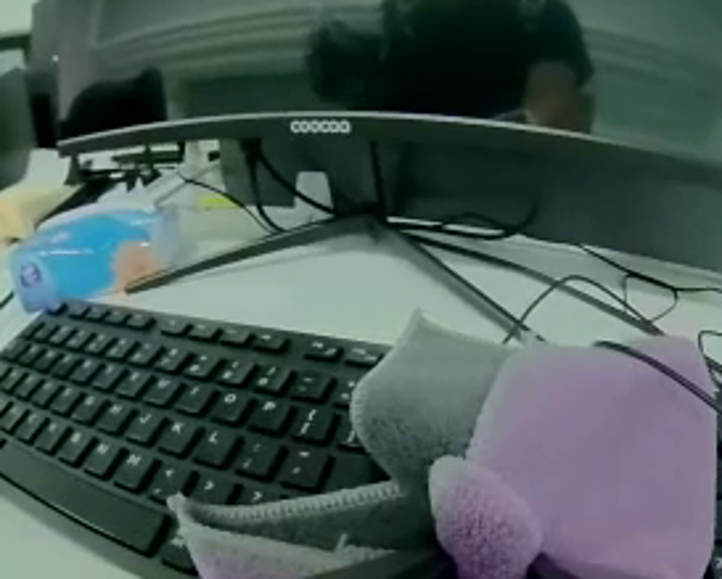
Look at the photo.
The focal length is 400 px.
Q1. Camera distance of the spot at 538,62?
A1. about 23 cm

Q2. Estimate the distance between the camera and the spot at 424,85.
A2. about 27 cm

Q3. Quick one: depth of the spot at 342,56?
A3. about 29 cm

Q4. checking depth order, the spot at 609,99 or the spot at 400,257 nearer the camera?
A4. the spot at 609,99

